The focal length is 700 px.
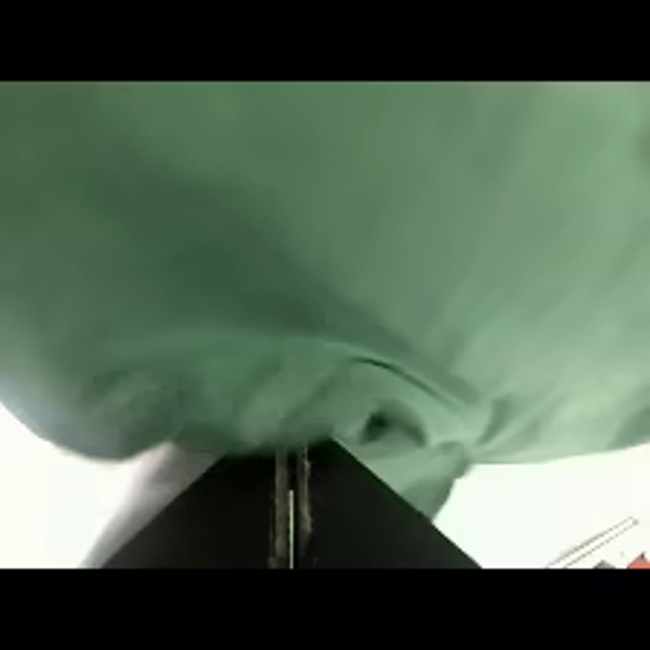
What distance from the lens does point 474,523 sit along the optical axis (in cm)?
40.3
